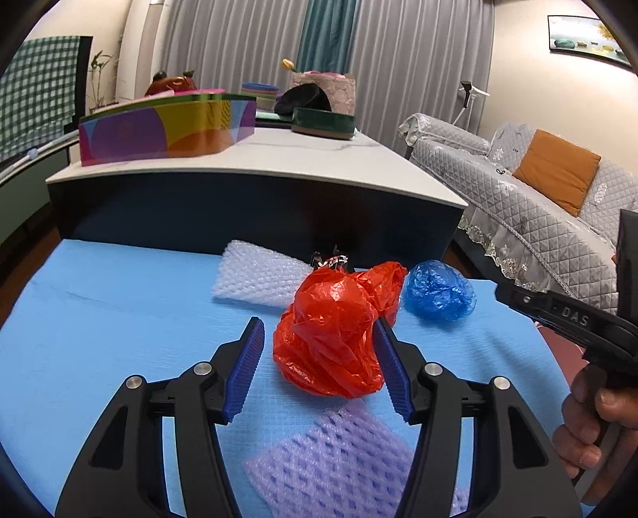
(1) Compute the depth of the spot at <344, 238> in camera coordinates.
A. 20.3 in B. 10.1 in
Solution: B.
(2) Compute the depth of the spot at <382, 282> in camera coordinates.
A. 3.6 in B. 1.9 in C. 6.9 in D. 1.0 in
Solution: C.
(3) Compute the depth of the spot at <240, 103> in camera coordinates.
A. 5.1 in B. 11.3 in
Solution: B.
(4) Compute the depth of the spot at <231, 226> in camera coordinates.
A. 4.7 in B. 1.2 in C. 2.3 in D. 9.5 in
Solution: D.
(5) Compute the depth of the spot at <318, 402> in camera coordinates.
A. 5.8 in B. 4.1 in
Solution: A.
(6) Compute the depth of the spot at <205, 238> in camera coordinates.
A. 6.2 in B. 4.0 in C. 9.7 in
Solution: C.
